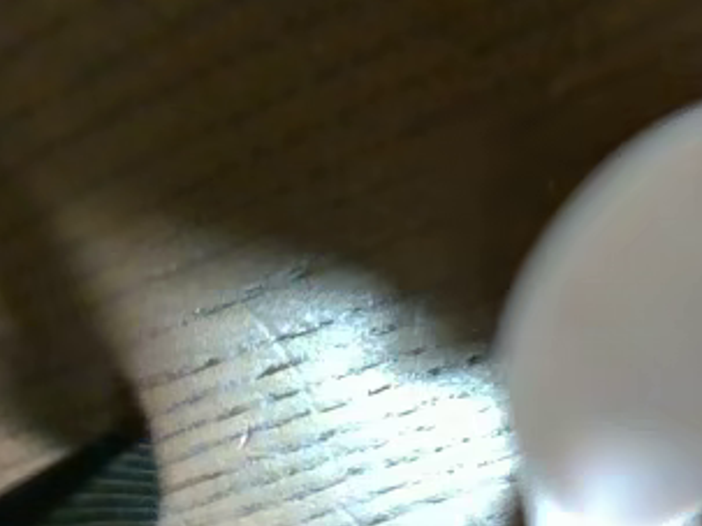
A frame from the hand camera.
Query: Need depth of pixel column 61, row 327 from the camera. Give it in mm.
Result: Around 93 mm
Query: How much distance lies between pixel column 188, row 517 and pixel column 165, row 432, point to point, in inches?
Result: Around 0.6 in
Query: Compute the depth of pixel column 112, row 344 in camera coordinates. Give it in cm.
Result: Around 9.4 cm
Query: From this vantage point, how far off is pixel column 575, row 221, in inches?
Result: Around 3.1 in
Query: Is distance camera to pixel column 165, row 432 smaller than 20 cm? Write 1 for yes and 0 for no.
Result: 1
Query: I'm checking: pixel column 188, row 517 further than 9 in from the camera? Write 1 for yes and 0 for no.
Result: 0
